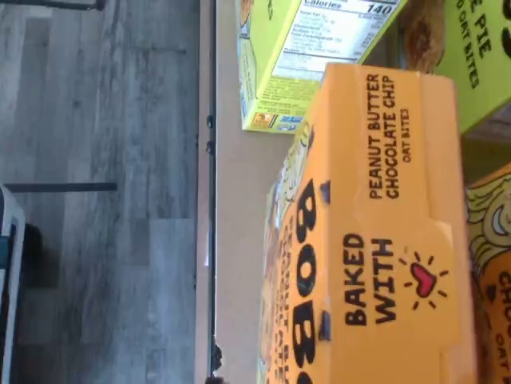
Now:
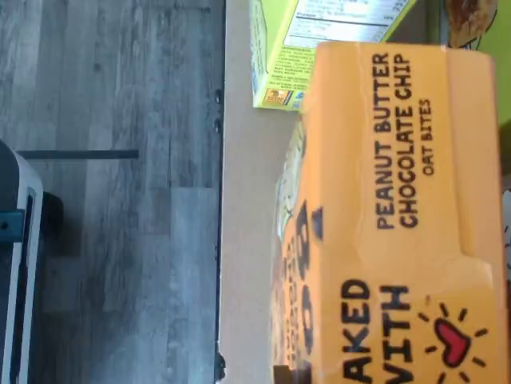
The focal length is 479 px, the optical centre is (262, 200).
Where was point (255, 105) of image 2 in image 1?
[243, 127]
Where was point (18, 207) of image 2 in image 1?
[3, 234]
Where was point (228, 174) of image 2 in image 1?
[221, 187]
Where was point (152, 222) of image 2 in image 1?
[130, 252]
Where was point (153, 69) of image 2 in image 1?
[132, 105]
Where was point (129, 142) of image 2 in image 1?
[108, 175]
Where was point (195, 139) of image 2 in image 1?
[172, 172]
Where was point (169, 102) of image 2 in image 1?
[147, 136]
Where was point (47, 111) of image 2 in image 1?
[26, 145]
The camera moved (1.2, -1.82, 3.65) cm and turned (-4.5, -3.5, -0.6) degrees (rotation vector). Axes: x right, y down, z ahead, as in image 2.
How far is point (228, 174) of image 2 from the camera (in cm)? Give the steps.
Match in image 1: (221, 187)
Lens distortion: small
Corrected for the turn = (221, 187) rotated by (4.5, 3.5, 0.6) degrees = (251, 149)
Shift in y = 149 - 174 = -25 px
Pixels from centre = 149 - 200 = -51 px
Depth = (focal length · move down - pixels from centre · move ahead) / shift = (479 · (-1.82) - (-51) · 3.65) / (-25) = (-871.78 - (-186.15)) / (-25) = -685.63 / (-25) = 27.4 cm
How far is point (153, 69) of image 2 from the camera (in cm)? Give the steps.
Match in image 1: (132, 105)
Lens distortion: small
Corrected for the turn = (132, 105) rotated by (4.5, 3.5, 0.6) degrees = (162, 66)
Shift in x = 162 - 153 = 9 px, too small to triangulate
Estimated depth ≈ 104.8 cm
